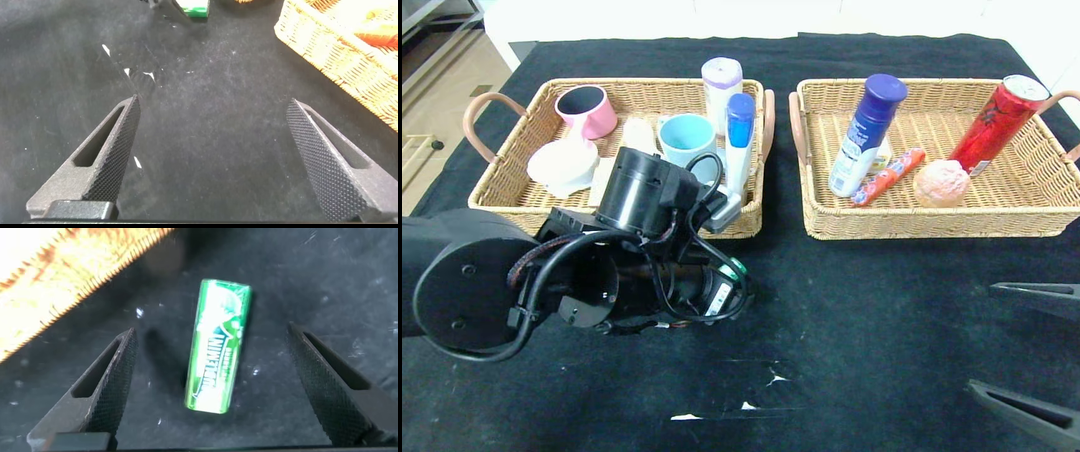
Operator: Estimate the distance that separates the green pack at pixel [219, 346] and pixel [358, 284]. Round it.
Robot: 10 cm
Operator: So how far is pixel [355, 296] from pixel [184, 432]? Round it.
Robot: 15 cm
Operator: Give me the range from the camera to pixel [358, 284]. Round it.
Robot: 13 cm
Operator: Of pixel [306, 352] and the green pack at pixel [219, 346], which is a longer way from the camera?
Robot: the green pack at pixel [219, 346]
